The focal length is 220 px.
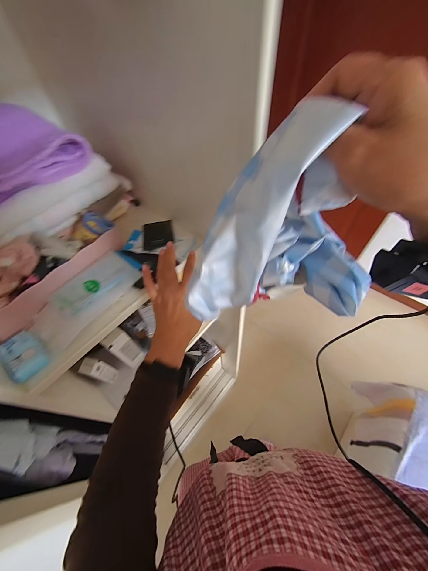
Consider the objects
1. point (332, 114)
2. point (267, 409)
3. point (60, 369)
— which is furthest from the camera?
point (267, 409)

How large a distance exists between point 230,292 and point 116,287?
9.69 inches

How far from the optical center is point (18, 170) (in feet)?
1.184

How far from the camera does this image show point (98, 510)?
0.788 feet

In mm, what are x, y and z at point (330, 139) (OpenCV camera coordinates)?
(75, -94, 144)

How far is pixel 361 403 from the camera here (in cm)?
127.4

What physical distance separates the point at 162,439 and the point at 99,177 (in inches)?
18.79

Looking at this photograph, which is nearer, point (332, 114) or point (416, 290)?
point (332, 114)

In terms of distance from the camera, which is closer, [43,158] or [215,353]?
[43,158]

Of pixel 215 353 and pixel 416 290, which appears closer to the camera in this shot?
pixel 416 290

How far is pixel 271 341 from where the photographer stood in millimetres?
1380

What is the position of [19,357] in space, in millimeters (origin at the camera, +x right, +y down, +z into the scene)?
(-299, 110, 343)

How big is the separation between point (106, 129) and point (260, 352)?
129.1 centimetres

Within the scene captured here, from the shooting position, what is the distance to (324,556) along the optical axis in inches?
5.82

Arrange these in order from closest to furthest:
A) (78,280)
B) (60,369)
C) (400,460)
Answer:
(60,369) → (78,280) → (400,460)

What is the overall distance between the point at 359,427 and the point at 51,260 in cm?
129.4

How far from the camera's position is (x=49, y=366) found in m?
0.349

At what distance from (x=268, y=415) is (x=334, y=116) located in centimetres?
147.4

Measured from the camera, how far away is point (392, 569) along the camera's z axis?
0.503 feet

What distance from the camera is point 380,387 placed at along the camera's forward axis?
38.27 inches

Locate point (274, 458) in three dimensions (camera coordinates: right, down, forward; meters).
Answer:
(0.077, 0.220, 0.285)

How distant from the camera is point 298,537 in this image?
15.7 centimetres

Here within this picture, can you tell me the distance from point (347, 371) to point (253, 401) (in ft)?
1.976
